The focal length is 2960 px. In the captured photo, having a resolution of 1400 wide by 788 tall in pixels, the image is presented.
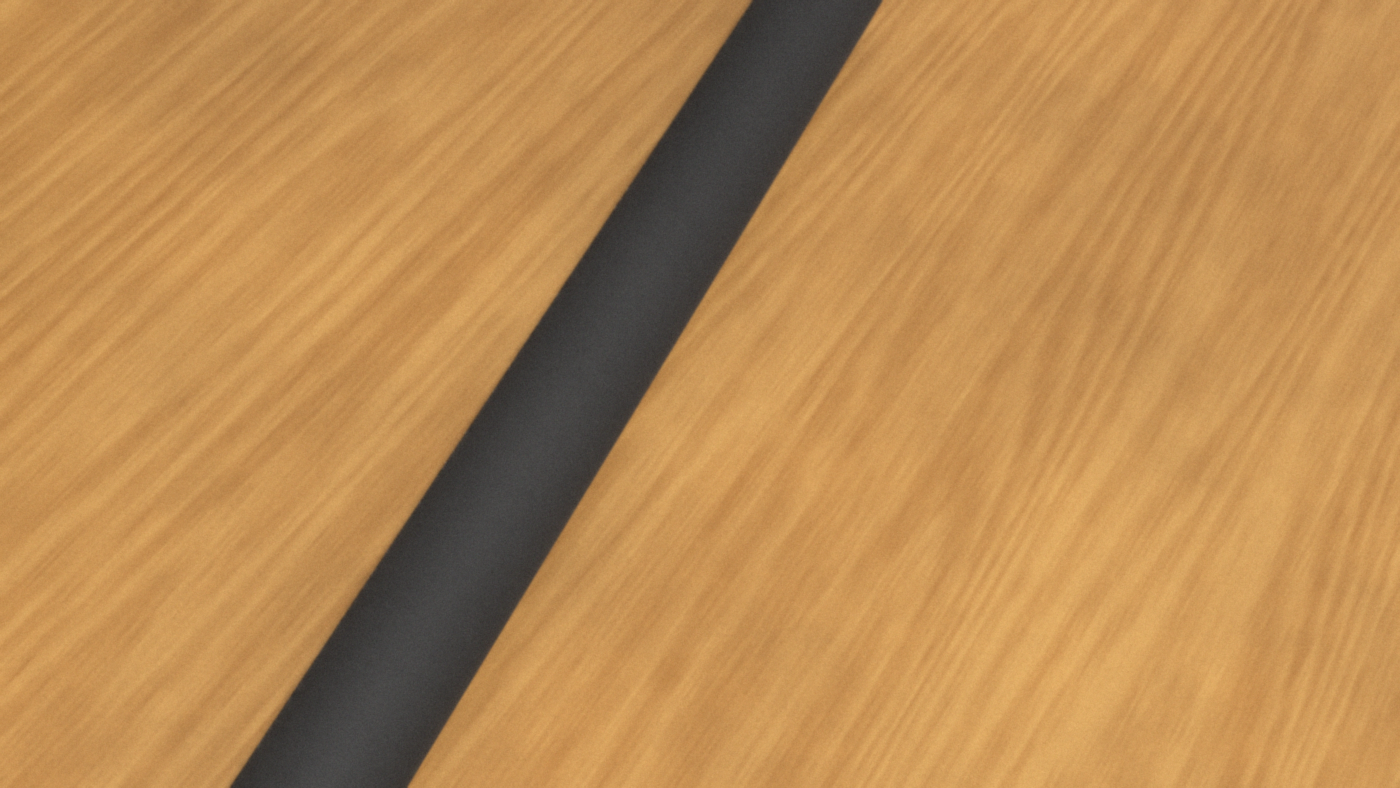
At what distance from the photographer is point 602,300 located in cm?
56.7

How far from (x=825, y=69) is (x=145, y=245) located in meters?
0.157

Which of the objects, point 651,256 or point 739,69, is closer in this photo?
point 651,256

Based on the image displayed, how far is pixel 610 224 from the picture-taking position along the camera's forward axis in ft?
1.935

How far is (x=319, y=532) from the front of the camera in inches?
21.33

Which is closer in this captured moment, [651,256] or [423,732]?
[423,732]

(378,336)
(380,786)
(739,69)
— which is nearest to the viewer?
(380,786)

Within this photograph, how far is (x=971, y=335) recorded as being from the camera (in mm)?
633

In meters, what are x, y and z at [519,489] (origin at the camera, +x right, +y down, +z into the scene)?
(-0.032, 0.017, 0.530)

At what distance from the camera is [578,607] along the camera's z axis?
1.806 ft

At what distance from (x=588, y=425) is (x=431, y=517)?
0.132 feet

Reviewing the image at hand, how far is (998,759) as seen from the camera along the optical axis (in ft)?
1.840

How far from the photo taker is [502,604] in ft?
1.706

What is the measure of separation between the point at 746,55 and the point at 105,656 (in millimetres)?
202

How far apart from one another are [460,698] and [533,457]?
0.049 metres

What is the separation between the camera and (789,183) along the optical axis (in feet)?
2.116

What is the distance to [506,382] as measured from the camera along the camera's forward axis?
1.816ft

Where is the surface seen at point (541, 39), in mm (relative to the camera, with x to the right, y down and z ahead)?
(-35, -78, 648)

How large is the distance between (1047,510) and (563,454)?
0.385 ft

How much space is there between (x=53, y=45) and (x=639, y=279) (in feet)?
0.428

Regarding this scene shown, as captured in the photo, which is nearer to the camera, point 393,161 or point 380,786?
point 380,786

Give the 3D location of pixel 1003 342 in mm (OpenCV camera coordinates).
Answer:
(65, -11, 635)

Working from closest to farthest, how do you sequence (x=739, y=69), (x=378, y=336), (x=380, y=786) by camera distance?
(x=380, y=786) < (x=378, y=336) < (x=739, y=69)
